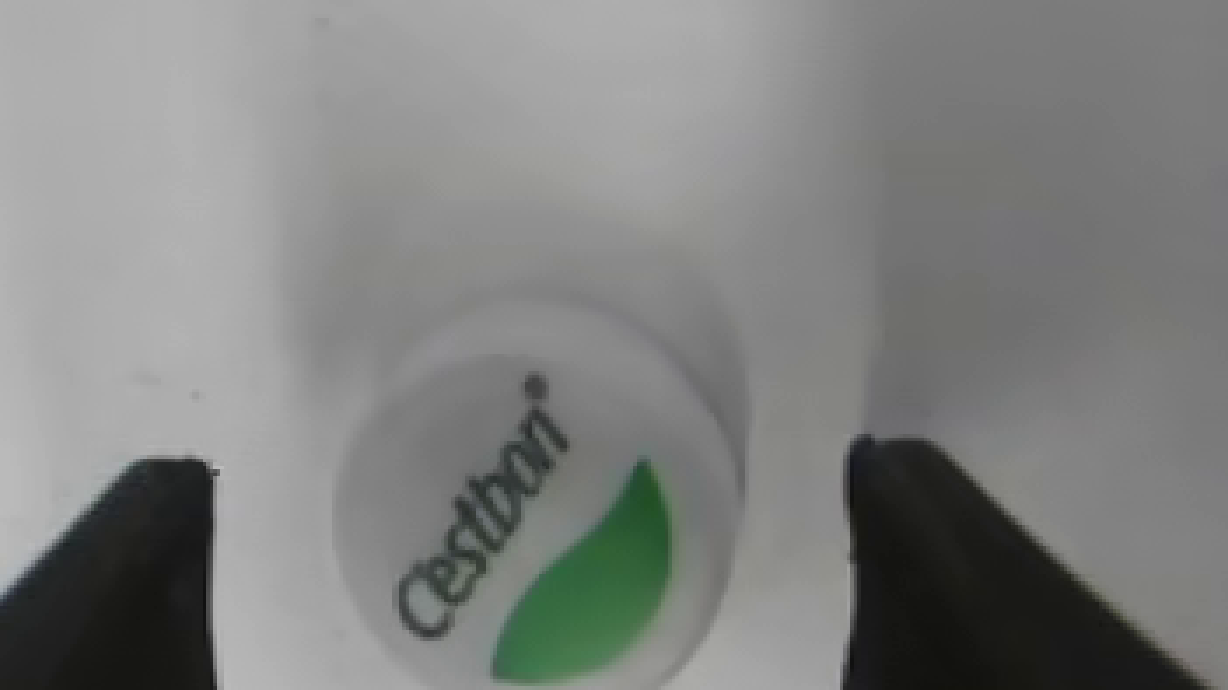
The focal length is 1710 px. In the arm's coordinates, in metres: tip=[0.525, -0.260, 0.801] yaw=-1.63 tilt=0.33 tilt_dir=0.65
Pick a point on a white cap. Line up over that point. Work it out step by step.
White cap: at (540, 523)
Spot straight below the gripper: (551, 550)
Gap right in the image ≈ -0.001 m
Gap up in the image ≈ 0.002 m
Image right, in the arm's axes = (cos(yaw), sin(yaw)) = (cos(-1.63), sin(-1.63)) = (-0.059, -0.998)
Image up, in the arm's axes = (-sin(yaw), cos(yaw)) = (0.998, -0.059)
Move = gap right · image right + gap up · image up = -0.001 · (-0.059, -0.998) + 0.002 · (0.998, -0.059) = (0.002, 0.001) m
New position = tip + move = (0.525, -0.260) + (0.002, 0.001) = (0.527, -0.259) m
Length of the move = √(0.002² + 0.001²) = 0.002 m
Lined up to begin with (within 0.02 m)? 0.002 < 0.02, so yes
